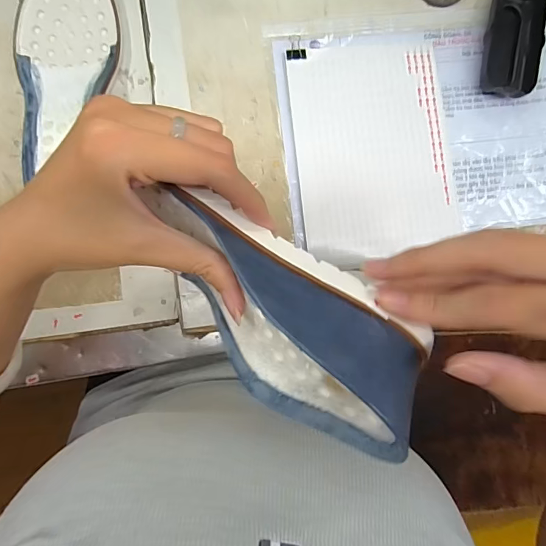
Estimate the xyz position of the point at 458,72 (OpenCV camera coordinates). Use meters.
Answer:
(0.188, -0.204, 0.384)

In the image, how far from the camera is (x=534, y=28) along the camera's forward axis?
1.210ft

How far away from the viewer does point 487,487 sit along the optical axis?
2.166ft

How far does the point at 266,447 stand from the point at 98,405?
259mm

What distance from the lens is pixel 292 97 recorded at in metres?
0.368

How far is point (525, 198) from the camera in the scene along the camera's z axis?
0.384 m

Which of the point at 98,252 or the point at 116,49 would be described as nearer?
the point at 98,252

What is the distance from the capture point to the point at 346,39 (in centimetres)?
38.1

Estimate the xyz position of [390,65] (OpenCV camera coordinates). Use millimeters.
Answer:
(115, -204, 374)

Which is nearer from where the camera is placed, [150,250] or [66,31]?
[150,250]

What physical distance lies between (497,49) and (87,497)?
501mm

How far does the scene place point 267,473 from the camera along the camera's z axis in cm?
20.7

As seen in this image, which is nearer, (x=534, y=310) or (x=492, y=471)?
(x=534, y=310)

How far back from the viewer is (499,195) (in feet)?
1.259

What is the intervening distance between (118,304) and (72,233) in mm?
206

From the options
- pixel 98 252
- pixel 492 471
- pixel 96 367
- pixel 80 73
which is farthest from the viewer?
pixel 492 471

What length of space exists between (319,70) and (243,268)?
0.887 feet

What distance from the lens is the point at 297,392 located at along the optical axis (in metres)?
0.212

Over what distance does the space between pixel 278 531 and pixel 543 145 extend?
16.10 inches

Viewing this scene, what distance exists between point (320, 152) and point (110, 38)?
0.224 meters

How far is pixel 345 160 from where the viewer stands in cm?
37.2

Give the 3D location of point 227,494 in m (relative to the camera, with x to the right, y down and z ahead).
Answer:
(-0.021, 0.102, 0.193)

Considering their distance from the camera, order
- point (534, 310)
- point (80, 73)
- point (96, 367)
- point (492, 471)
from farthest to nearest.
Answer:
1. point (492, 471)
2. point (96, 367)
3. point (80, 73)
4. point (534, 310)
